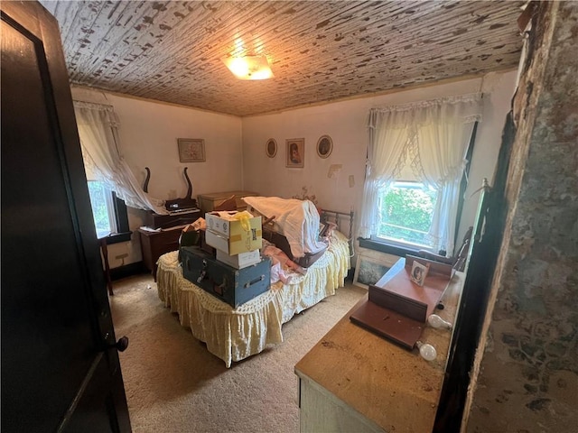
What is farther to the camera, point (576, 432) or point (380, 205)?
point (380, 205)

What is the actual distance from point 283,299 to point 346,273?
1289 mm

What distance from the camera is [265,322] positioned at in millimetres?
1915

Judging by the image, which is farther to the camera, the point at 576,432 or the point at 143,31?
the point at 143,31

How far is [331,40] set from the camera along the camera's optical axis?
1.52m

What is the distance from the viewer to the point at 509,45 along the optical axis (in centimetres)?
155

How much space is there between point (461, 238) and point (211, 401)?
2645mm

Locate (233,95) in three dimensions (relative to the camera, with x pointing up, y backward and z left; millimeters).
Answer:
(1491, -2873, 682)

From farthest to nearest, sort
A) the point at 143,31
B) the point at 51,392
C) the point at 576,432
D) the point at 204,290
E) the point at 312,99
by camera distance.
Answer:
1. the point at 312,99
2. the point at 204,290
3. the point at 143,31
4. the point at 51,392
5. the point at 576,432

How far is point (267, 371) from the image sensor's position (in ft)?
6.10

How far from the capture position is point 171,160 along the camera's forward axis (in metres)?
3.41

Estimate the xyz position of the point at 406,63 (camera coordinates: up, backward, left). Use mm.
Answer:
(1244, -1902, -958)

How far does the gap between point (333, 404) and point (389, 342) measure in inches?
14.7

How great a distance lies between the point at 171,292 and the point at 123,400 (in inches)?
55.4

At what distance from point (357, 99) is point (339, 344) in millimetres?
2763

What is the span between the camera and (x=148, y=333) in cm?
223

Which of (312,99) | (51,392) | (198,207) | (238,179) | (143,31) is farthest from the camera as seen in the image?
(238,179)

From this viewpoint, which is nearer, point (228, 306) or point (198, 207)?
point (228, 306)

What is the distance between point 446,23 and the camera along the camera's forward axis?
4.34 feet

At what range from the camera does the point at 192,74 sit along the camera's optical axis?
219 cm

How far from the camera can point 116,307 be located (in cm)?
259

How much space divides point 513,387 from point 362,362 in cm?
59

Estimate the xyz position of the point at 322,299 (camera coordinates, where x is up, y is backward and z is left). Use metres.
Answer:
(-1.00, -2.81, -0.41)
